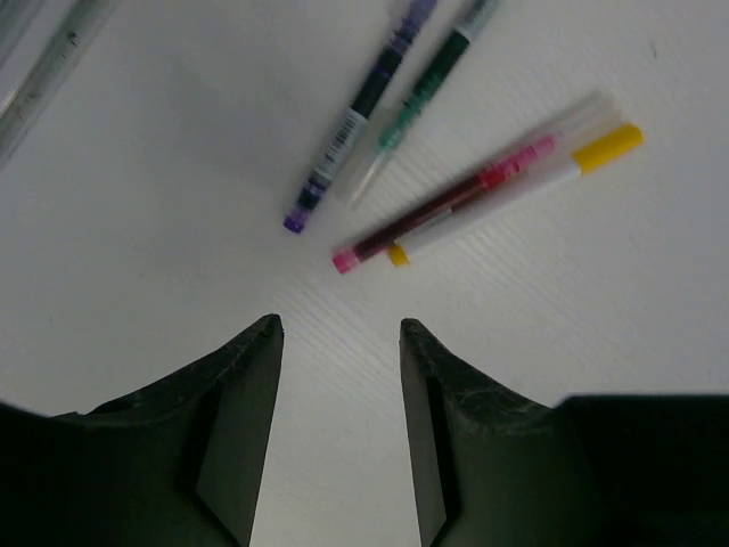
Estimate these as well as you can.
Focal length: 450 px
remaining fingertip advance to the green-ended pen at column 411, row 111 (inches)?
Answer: About 3.6 in along the axis.
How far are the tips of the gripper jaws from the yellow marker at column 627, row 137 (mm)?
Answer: It measures 154 mm.
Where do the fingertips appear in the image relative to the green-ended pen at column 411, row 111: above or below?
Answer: The fingertips appear below the green-ended pen at column 411, row 111 in the image.
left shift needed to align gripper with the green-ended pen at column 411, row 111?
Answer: No
